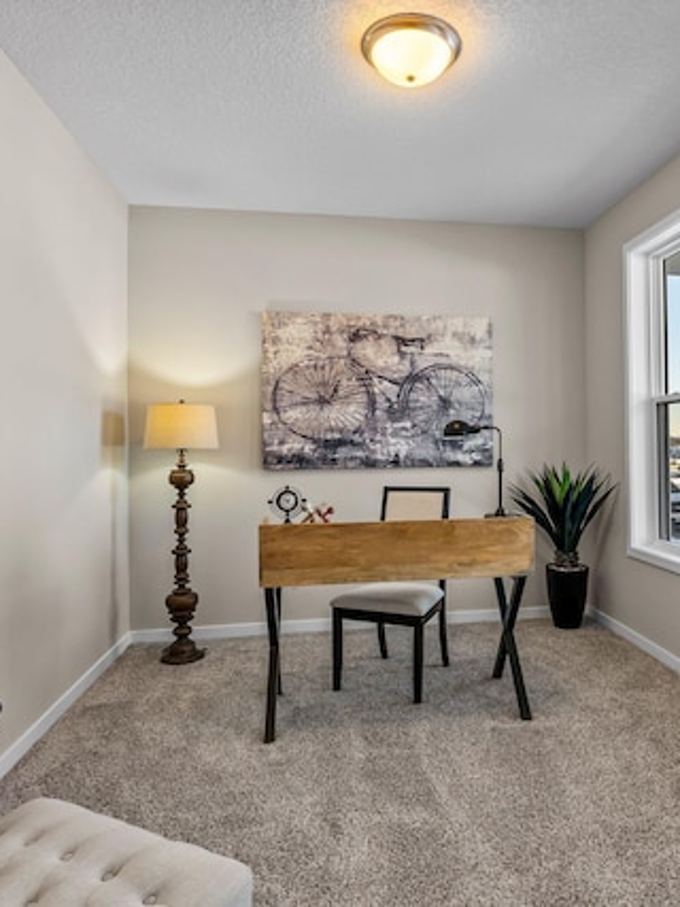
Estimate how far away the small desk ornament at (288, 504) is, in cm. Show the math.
Edges: (277, 489), (303, 518)
Physical span ≈ 22.9 cm
Span in the image = √((303 - 277)² + (518 - 489)²) = 39 px
Focal length ≈ 670 px
Distance = focal length × physical span / span in the image = 670 × 22.9 / 39 = 393.4 cm
